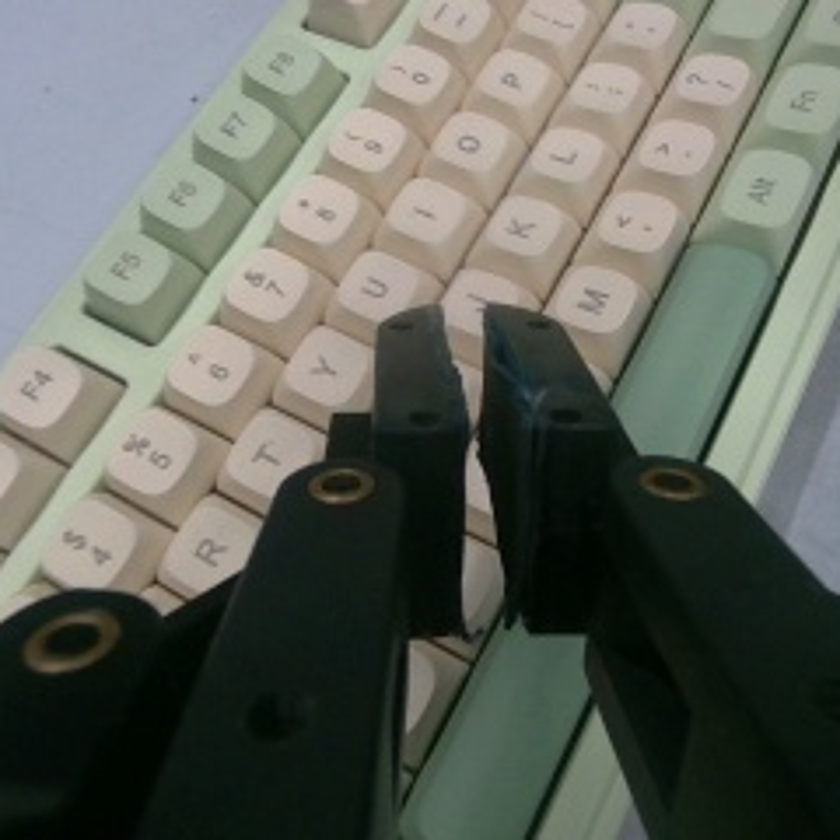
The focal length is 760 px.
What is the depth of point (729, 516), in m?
0.073
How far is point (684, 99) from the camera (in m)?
0.153
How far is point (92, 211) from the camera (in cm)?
20.9
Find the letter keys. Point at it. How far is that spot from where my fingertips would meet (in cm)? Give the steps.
Where the fingertips would meet: pixel (457, 388), depth ≈ 10.8 cm
Letter keys: pixel (383, 229), depth ≈ 14.9 cm
Ahead = object depth − fingertip depth = 14.9 − 10.8 = 4.1 cm
Right of the fingertips ≈ -1.3 cm
Down from the fingertips ≈ -3.3 cm
Distance = √(ahead² + right² + down²) = √(4.1² + (-1.3)² + (-3.3)²) = 5.4 cm
